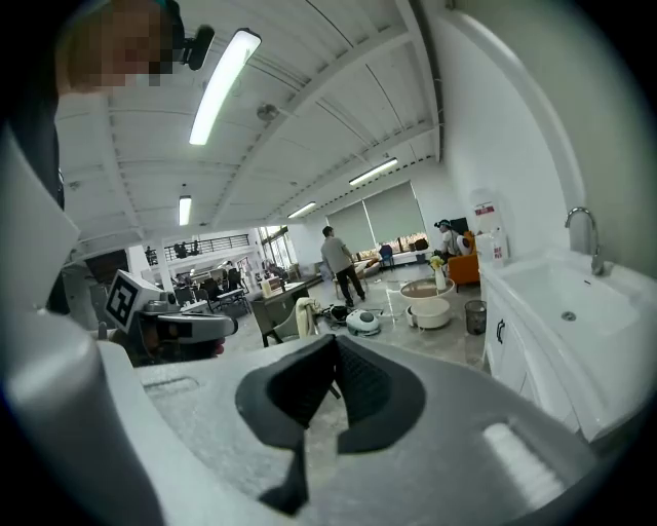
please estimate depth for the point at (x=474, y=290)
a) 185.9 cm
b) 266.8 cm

a)

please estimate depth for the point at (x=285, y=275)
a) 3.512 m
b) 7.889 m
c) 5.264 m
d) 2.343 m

c)

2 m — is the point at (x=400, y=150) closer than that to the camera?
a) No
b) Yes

a)

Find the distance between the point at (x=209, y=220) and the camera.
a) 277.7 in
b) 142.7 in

b)

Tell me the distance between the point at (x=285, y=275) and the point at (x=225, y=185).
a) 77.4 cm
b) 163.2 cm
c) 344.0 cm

c)

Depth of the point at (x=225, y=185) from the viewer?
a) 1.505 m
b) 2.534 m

b)

